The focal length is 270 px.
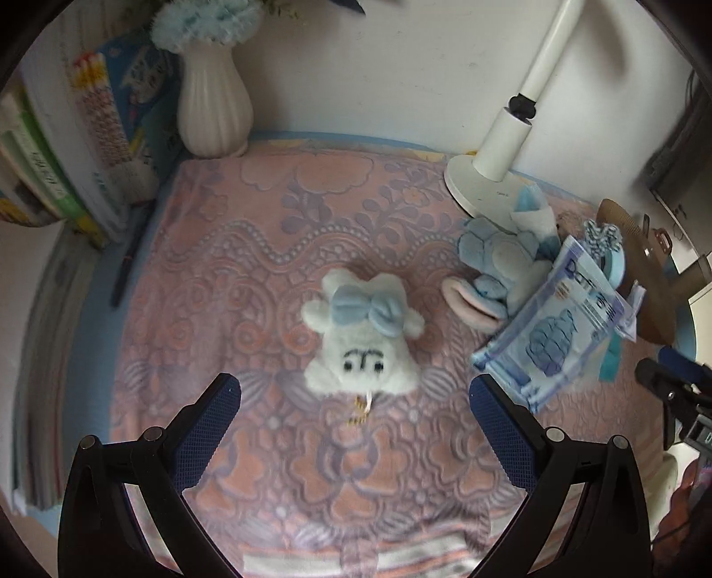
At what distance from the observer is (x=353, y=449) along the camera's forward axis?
165 mm

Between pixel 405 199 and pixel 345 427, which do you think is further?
pixel 405 199

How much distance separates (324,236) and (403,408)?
0.504 ft

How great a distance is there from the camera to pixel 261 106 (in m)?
0.283

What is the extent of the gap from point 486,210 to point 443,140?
154 mm

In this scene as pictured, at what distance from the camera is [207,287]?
0.195m

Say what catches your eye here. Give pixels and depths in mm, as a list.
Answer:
- blue plush (499, 262): 213 mm
- pink patterned blanket (249, 276): 205 mm
- blue bow (349, 306): 174 mm
- blue-white packet (554, 329): 173 mm

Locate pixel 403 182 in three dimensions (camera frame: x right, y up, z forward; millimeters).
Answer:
(54, 121, 274)

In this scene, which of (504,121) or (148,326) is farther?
(504,121)

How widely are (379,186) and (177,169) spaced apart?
224mm

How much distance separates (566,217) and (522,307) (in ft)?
0.358

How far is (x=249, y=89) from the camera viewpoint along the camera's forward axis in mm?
255

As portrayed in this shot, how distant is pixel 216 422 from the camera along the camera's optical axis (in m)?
0.081

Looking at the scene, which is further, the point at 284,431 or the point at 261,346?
the point at 261,346

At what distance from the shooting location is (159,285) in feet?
0.615

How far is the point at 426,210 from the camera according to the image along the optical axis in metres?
0.265

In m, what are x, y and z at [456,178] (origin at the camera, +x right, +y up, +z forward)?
(0.122, 0.139, 0.289)

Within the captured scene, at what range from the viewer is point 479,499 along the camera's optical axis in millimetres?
156
